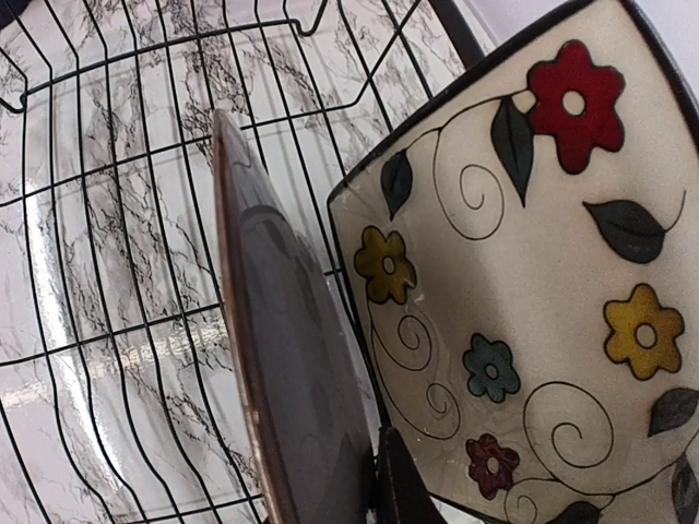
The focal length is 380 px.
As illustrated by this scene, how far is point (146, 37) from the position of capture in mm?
270

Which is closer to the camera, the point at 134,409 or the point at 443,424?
the point at 443,424

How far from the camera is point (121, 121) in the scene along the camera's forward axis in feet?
0.838

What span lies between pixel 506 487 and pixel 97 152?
1.161 ft

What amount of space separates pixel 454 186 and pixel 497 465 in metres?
0.137

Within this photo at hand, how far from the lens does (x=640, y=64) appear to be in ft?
0.250

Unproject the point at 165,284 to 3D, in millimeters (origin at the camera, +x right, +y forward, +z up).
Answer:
(-123, 245, -17)

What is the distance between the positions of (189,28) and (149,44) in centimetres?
3.9

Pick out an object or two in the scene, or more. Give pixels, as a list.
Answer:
- grey plate (289, 360)

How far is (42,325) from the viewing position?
8.63 inches

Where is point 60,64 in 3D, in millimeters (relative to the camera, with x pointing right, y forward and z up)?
(-260, 249, 181)

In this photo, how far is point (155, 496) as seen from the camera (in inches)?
8.56

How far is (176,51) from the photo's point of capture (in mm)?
274

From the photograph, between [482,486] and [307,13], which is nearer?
[482,486]

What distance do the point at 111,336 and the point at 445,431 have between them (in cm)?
22.9

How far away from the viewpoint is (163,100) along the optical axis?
10.43 inches

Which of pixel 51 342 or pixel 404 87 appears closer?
pixel 51 342

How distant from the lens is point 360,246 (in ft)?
0.745
